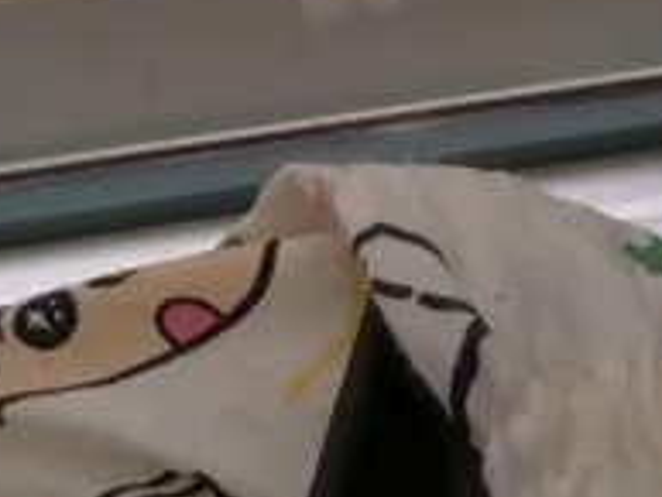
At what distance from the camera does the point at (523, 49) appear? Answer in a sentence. Its depth is about 1.53 meters.
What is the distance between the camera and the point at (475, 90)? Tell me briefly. Around 1.58 meters.
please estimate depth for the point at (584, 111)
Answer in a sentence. It's 1.56 meters away.
